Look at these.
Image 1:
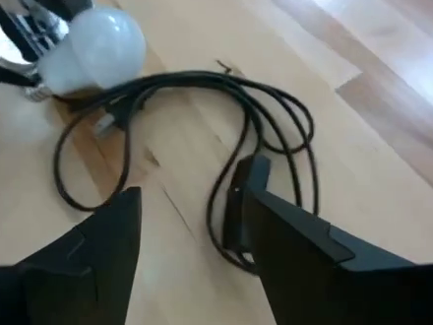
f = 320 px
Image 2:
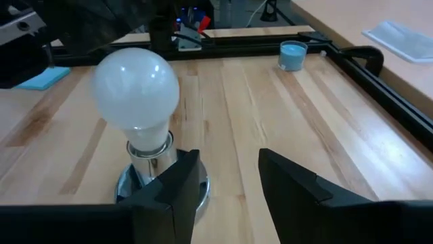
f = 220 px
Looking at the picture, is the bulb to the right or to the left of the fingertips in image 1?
Left
